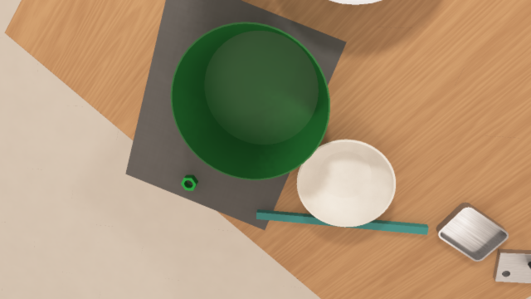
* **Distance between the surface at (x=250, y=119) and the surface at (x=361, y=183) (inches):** 6 in
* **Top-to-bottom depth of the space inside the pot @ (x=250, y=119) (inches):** 3 in
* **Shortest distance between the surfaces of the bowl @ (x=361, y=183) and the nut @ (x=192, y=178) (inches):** 6 in
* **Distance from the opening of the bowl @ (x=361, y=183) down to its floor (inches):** 1 in
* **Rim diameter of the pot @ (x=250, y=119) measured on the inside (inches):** 7 in
